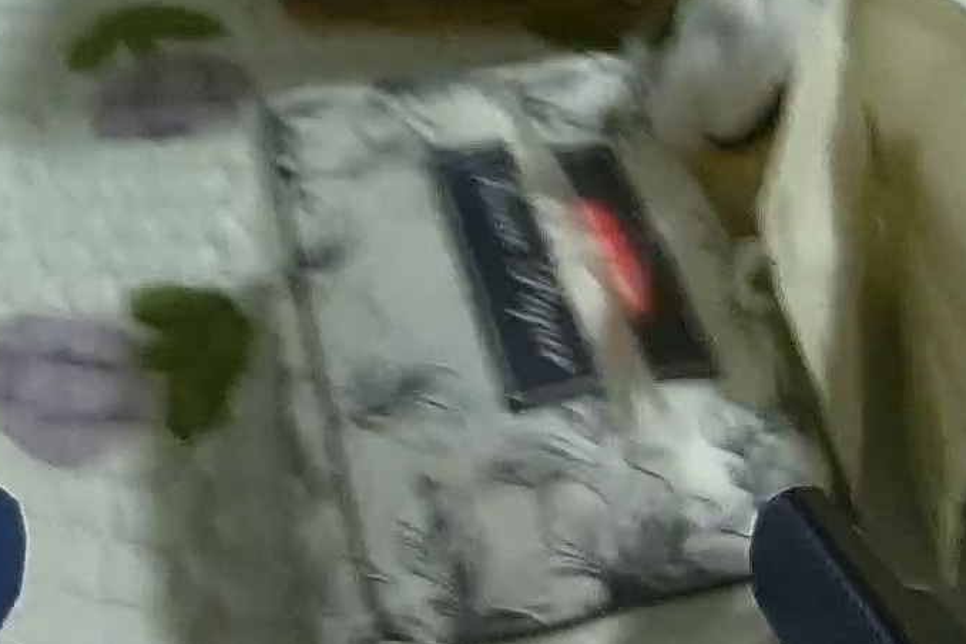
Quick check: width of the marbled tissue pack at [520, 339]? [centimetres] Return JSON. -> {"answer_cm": 7}
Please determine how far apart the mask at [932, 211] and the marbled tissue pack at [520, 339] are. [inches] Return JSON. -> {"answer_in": 3}
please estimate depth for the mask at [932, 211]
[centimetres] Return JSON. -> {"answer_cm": 14}
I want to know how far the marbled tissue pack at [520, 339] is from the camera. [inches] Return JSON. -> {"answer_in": 5}
